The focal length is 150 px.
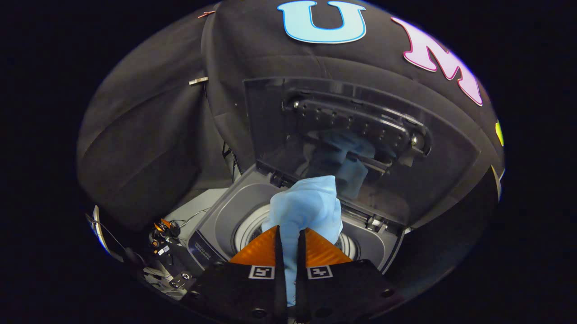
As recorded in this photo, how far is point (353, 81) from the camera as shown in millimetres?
335

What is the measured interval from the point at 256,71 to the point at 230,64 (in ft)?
0.613

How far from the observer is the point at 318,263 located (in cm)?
7.5

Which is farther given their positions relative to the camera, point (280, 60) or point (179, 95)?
point (179, 95)

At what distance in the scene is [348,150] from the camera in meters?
0.175

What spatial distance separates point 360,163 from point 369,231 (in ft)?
0.505

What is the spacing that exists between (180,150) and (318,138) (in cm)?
92.6

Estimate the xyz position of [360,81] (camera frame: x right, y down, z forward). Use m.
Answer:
(0.200, -0.288, 0.324)

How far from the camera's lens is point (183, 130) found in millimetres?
670

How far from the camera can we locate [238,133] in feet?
2.689

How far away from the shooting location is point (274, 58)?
391mm

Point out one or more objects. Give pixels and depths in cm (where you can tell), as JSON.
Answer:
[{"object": "light blue cloth", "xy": [307, 207]}, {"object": "washing machine", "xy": [216, 221], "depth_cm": 23.9}, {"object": "lid", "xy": [360, 149], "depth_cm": 16.2}]

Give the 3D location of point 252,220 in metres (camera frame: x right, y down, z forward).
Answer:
(-0.086, 0.132, 0.297)

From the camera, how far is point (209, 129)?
81.4cm

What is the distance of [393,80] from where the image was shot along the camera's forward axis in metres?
0.261

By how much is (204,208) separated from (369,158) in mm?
1359

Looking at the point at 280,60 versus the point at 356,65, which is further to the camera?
the point at 280,60

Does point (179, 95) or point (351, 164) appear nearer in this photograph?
point (351, 164)
